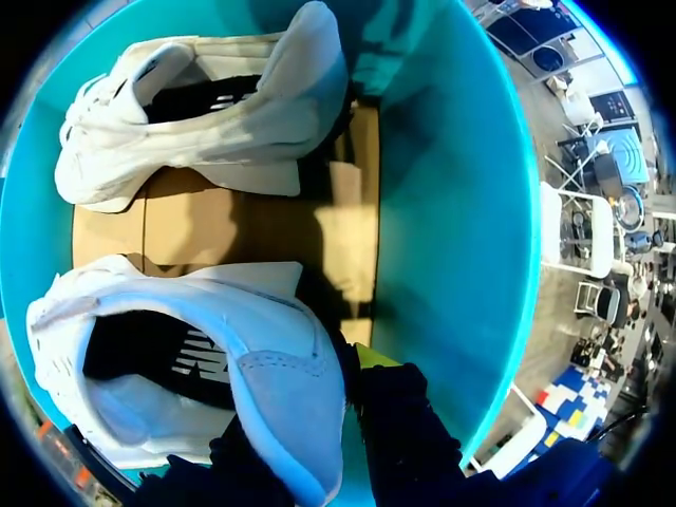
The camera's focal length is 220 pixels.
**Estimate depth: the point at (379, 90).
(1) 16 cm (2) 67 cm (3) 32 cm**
1

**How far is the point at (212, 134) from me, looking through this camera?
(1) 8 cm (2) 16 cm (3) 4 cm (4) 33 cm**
1

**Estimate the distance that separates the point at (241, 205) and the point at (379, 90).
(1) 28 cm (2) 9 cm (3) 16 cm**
3

